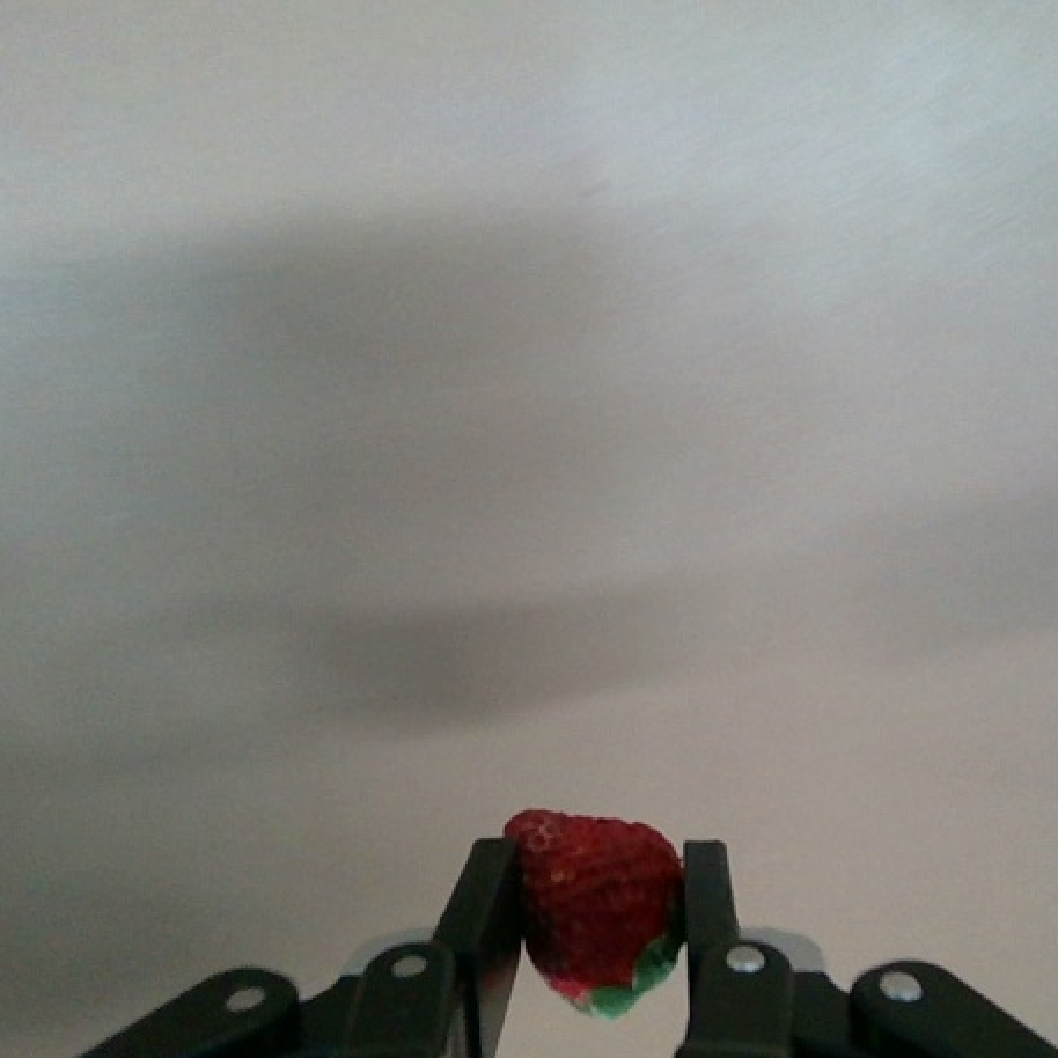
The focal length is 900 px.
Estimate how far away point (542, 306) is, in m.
0.240
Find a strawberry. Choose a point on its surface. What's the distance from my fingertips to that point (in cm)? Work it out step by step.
Where the fingertips would meet: pixel (599, 885), depth ≈ 16.4 cm
Strawberry: pixel (603, 878), depth ≈ 14.8 cm
Ahead = object depth − fingertip depth = 14.8 − 16.4 = -1.6 cm
Right of the fingertips ≈ 0.2 cm
Down from the fingertips ≈ -0.7 cm
Distance = √(ahead² + right² + down²) = √((-1.6)² + 0.2² + (-0.7)²) = 1.8 cm
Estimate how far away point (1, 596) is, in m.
0.262
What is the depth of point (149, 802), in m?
0.290
